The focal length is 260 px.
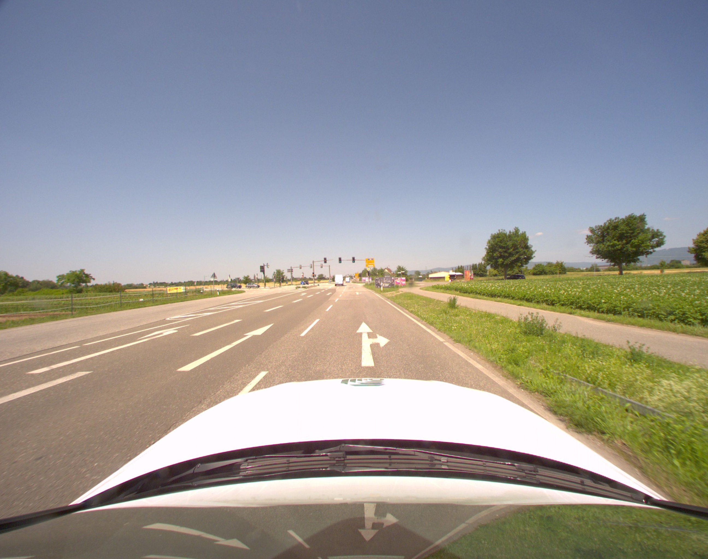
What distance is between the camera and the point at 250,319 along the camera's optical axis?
1062 cm

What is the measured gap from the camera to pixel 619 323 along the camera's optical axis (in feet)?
29.0

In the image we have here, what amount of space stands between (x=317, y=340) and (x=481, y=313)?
678cm

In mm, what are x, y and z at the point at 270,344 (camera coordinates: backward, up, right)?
(-6394, -1579, -2140)

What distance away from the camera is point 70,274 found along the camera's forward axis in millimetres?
73254

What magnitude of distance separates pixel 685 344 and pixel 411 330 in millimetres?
6057

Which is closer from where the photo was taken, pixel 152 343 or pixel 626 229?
pixel 152 343

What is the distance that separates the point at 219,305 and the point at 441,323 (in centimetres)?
1621

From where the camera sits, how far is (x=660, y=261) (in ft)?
189

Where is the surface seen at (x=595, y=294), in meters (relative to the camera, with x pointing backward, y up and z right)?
(-12.96, -0.81, 11.56)

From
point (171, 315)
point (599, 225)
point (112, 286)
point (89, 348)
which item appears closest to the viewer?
point (89, 348)

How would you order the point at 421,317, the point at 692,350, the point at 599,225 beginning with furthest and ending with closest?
the point at 599,225
the point at 421,317
the point at 692,350

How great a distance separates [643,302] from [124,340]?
17.2 meters

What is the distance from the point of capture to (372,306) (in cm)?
1519

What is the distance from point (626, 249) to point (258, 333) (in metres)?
71.4

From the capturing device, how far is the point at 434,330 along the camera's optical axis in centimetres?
763

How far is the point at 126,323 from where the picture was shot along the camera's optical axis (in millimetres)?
10596

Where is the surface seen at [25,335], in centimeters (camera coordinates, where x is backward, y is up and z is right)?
(-894, -193, -1125)

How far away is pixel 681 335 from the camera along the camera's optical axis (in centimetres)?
693

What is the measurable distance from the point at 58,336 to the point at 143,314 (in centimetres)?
643

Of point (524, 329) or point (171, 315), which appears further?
point (171, 315)

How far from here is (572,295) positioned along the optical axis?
13202mm

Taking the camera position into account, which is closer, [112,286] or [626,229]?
[626,229]
